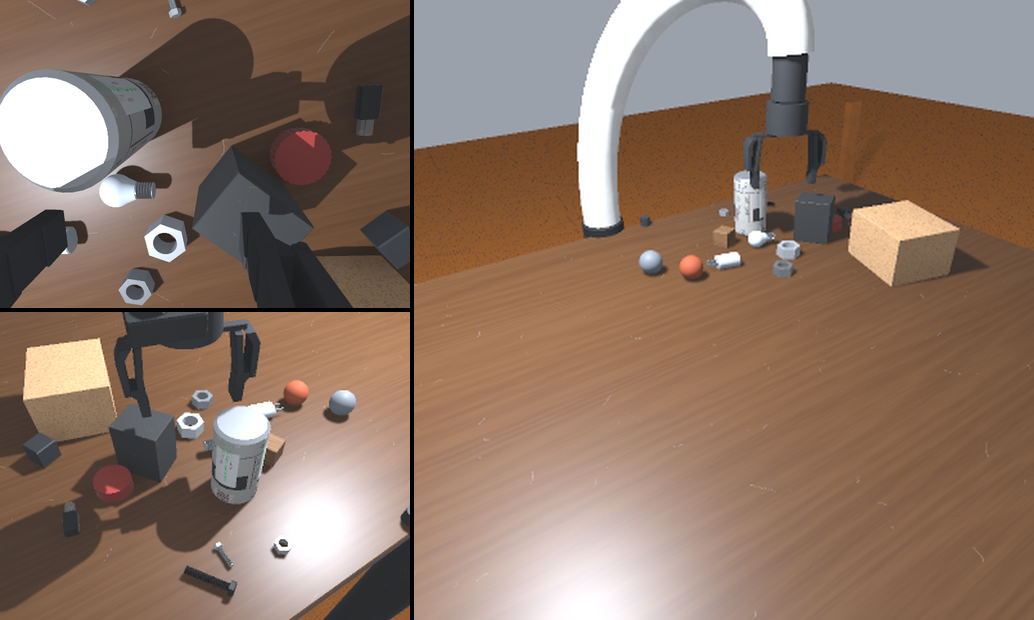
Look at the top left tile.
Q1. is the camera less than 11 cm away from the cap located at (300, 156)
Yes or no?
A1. no

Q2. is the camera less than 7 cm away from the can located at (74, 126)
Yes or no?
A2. no

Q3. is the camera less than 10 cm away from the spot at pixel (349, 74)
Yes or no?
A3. no

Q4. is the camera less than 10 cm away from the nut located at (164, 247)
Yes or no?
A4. no

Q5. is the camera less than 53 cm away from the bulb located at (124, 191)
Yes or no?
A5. yes

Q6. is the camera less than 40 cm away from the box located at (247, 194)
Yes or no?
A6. yes

